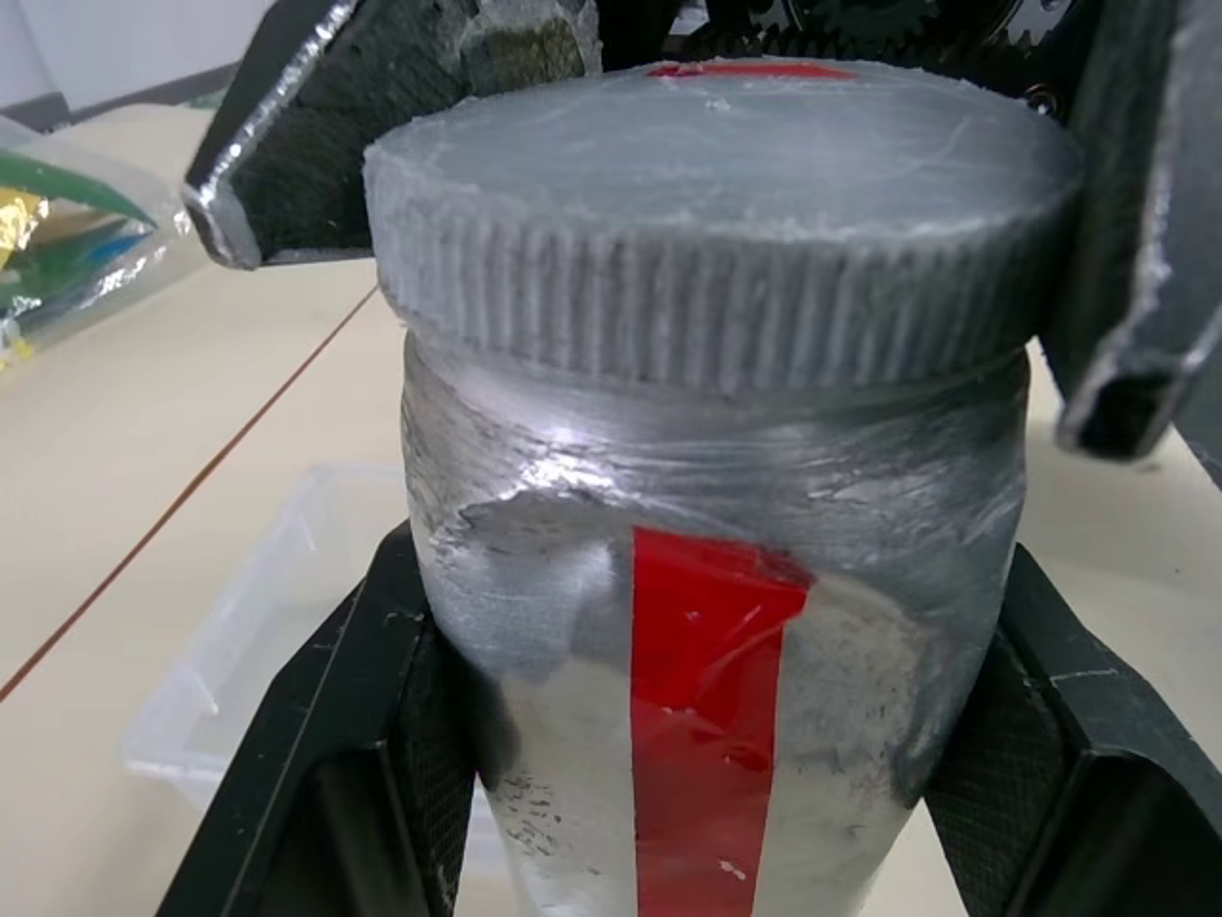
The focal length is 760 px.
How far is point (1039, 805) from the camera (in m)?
0.06
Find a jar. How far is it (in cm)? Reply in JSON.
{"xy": [705, 633], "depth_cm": 5.4}
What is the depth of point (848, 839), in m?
0.07
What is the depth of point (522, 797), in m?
0.07
